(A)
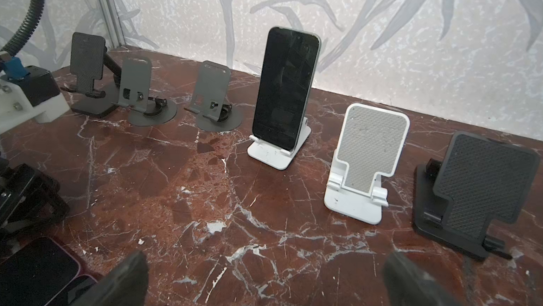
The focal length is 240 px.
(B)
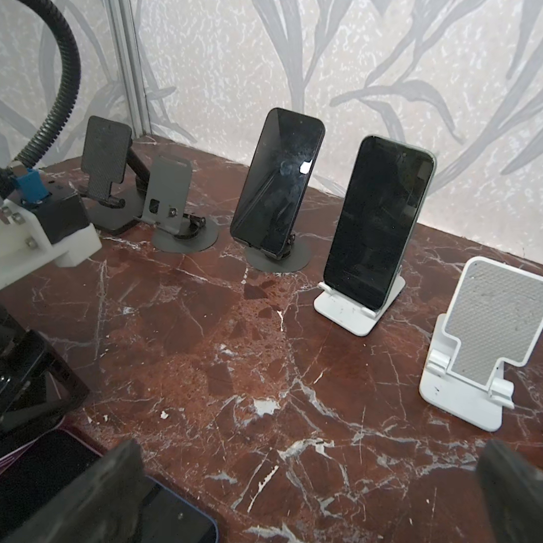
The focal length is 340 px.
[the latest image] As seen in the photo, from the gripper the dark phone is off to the right.
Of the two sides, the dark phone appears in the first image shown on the left.
